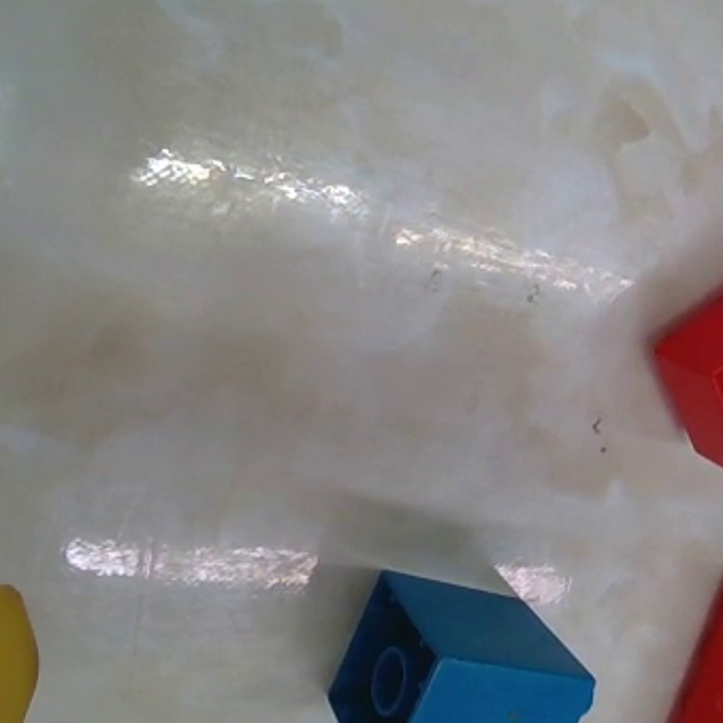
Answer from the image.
The blue brick lies ahead of the gripper tips, along the gripper axis, by 40 mm.
